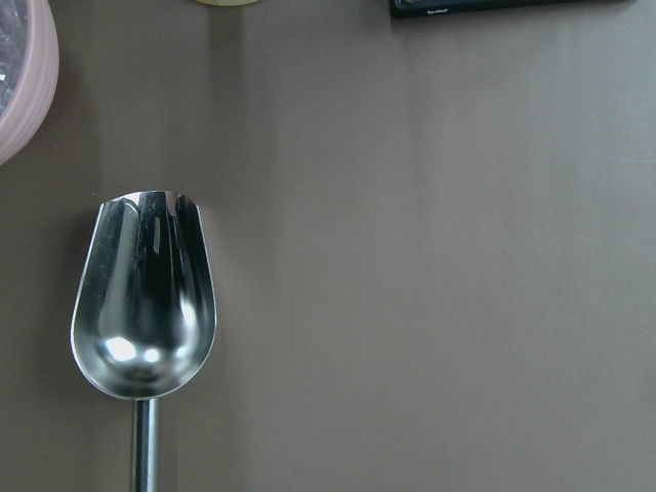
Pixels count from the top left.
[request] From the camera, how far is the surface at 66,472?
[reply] 35.9 centimetres
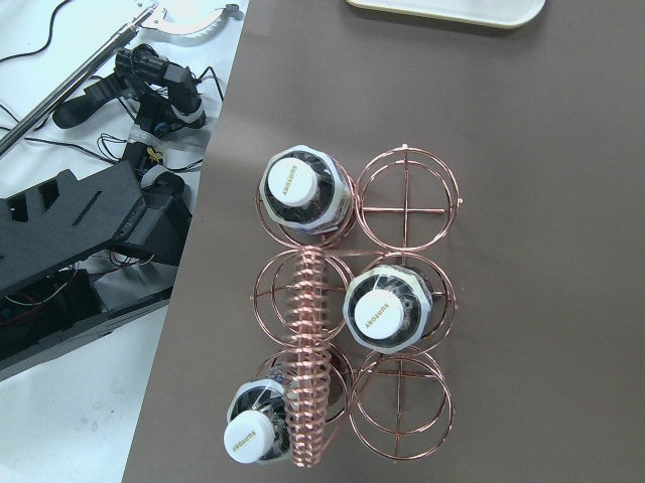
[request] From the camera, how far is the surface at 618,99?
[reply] 47.3 centimetres
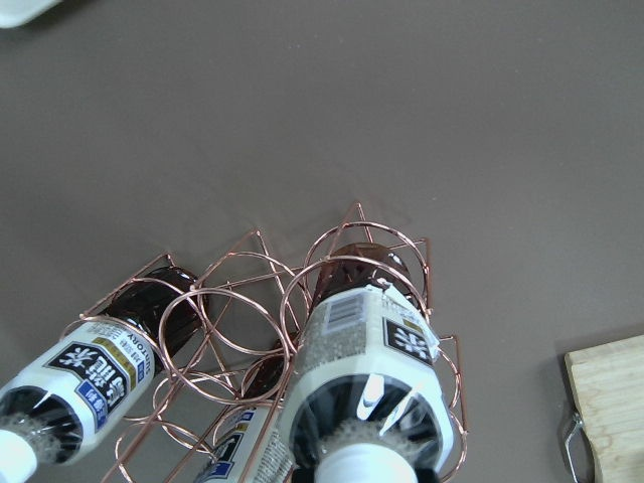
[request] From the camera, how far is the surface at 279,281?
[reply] 39.9 centimetres
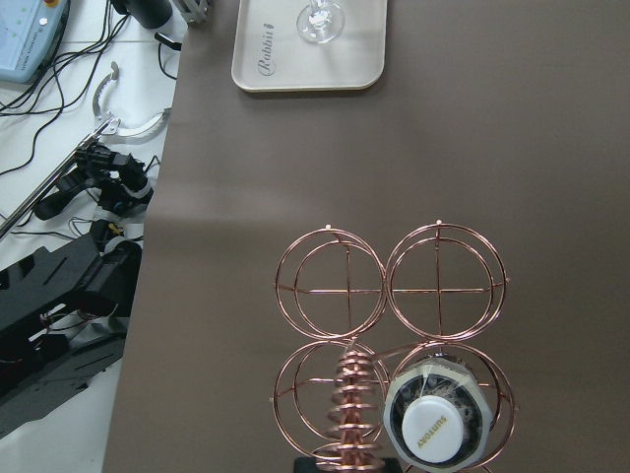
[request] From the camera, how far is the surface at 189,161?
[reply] 66.0 centimetres
